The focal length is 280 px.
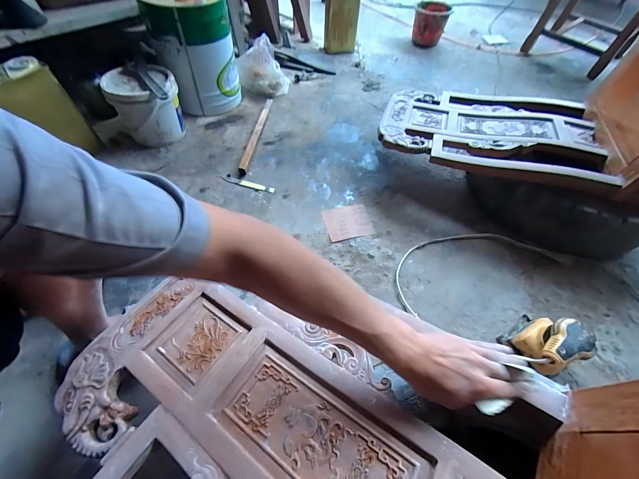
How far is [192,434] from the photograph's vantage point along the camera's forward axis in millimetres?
354

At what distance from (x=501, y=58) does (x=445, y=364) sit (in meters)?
1.73

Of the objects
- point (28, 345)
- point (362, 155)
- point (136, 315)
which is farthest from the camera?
point (362, 155)

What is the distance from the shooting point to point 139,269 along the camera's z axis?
0.21 metres

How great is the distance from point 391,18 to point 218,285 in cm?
188.8

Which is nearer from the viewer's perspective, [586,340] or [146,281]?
[586,340]

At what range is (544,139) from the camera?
73.8 cm

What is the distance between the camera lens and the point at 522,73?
1.35 meters

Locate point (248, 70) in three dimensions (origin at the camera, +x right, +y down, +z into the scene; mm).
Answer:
(-295, -703, 1143)

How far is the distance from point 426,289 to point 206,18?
1.04 metres

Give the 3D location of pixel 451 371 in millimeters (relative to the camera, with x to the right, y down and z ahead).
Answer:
(151, 152, 316)

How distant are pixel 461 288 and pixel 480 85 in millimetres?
1144

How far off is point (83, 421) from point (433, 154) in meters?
0.87

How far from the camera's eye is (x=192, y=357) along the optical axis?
1.371ft

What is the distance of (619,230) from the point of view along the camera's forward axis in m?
0.64

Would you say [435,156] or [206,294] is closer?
[206,294]

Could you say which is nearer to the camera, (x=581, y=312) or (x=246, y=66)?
(x=581, y=312)

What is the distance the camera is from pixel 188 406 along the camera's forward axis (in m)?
0.38

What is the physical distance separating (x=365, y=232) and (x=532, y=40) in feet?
4.84

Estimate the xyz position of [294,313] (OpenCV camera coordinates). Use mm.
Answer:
(-28, 84, 311)

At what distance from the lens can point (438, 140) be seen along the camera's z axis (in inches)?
30.58

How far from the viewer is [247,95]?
120.0cm

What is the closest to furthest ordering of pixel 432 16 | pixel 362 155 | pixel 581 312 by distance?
1. pixel 581 312
2. pixel 362 155
3. pixel 432 16
